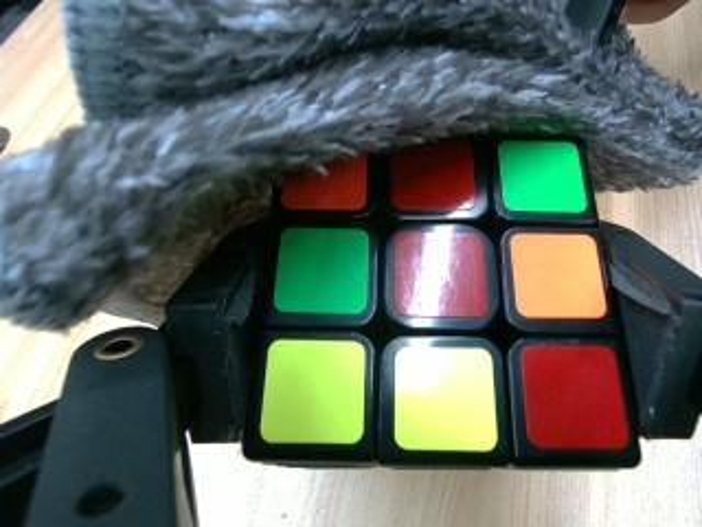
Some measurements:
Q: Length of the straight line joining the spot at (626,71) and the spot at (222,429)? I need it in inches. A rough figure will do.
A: Approximately 4 inches.
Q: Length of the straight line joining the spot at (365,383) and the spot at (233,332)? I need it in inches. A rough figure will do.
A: Approximately 1 inch.
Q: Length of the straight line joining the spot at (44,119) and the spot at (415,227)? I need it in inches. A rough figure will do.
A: Approximately 16 inches.
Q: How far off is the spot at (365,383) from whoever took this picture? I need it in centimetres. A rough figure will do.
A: Close to 7 centimetres.
